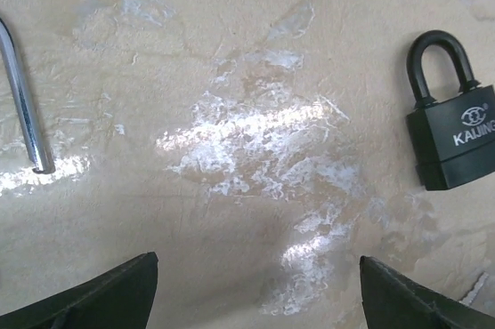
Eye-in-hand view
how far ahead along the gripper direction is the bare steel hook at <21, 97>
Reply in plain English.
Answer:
In the pointing direction, the distance still to close between the jaws and the bare steel hook at <21, 97> is 5.5 centimetres.
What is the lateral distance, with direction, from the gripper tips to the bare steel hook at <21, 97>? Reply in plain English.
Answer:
Seen from the wrist camera, the bare steel hook at <21, 97> is offset from the fingertips by 10.2 centimetres left.
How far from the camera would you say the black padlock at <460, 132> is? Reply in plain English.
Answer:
By my estimate, the black padlock at <460, 132> is 19.1 centimetres from the camera.
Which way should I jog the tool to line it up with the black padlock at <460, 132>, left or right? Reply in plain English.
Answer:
To bring the tool in line with the black padlock at <460, 132>, nudge it right.
